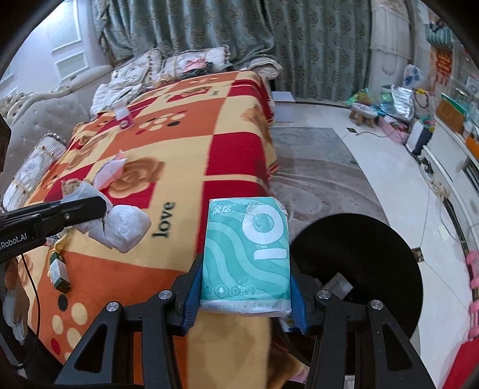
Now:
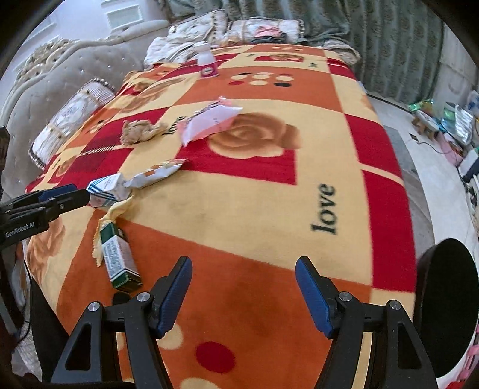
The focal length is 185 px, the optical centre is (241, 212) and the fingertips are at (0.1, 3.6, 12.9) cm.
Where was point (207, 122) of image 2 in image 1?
[106, 175]
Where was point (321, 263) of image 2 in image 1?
[152, 259]
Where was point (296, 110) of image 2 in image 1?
[172, 146]
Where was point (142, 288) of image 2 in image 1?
[71, 289]
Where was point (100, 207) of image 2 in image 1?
[52, 245]
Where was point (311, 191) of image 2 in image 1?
[158, 210]
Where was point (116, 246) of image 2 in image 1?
[56, 264]
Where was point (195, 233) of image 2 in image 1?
[94, 251]
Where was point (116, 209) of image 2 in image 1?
[58, 244]
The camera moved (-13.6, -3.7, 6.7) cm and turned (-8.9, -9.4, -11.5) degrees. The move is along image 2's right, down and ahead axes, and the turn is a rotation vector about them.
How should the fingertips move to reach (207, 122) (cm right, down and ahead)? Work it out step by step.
Match in image 1: (106, 175)
Lens distortion: too large to triangulate
Depth by eye ~ 22.2 cm
Right of the camera ~ -4.5 cm
Down from the camera ~ -11.9 cm
Offset = (right, down, depth) - fingertips = (-4.5, -11.9, 22.2) - (0.1, 3.6, 12.9) = (-4.6, -15.5, 9.3) cm
If I closed now, would that point be between the fingertips? no
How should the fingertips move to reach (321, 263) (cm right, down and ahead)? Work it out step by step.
Match in image 1: (152, 259)
Lens distortion: too large to triangulate
Depth by eye ~ 13.8 cm
Right of the camera ~ 6.6 cm
Down from the camera ~ 4.2 cm
Offset = (right, down, depth) - fingertips = (6.6, 4.2, 13.8) - (0.1, 3.6, 12.9) = (6.5, 0.6, 0.9) cm
If I closed now, would that point be between the fingertips? no
